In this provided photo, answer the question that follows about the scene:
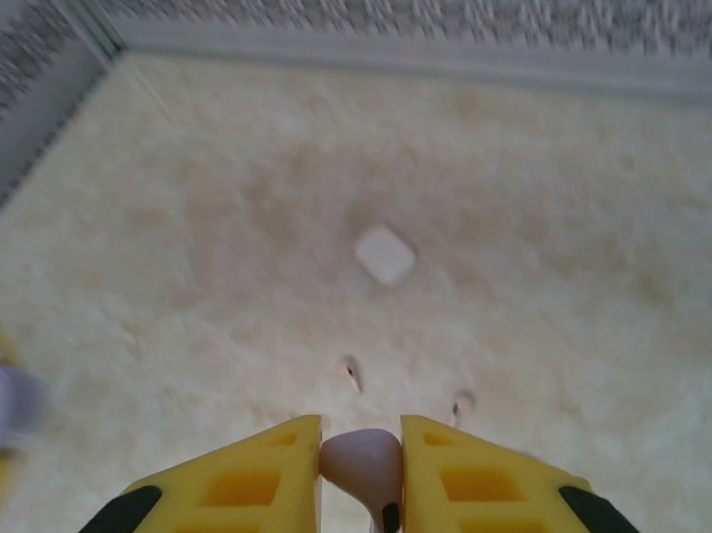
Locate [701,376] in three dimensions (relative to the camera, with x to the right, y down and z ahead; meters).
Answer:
(0.274, 0.087, 0.353)

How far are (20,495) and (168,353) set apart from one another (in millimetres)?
178

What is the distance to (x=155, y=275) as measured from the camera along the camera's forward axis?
0.50 m

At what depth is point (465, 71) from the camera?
0.56 m

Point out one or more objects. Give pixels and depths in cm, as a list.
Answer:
- pale pink earbud (359, 453): 8.2 cm

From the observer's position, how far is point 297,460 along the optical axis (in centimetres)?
7.1

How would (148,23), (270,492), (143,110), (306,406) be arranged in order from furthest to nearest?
(148,23)
(143,110)
(306,406)
(270,492)

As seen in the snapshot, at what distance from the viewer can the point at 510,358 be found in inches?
15.28

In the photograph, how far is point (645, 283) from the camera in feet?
1.30

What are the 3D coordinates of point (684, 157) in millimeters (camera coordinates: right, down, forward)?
(328, -108, 444)

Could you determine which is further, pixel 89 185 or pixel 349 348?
pixel 89 185

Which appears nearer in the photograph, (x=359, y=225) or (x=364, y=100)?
(x=359, y=225)

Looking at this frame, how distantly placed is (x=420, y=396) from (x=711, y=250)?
0.29 metres

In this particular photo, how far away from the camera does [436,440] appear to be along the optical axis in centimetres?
8.0

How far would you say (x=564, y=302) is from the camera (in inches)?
15.80

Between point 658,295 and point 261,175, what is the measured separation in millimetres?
427

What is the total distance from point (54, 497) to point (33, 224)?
34.5 centimetres

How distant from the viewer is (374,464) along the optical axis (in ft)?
0.27
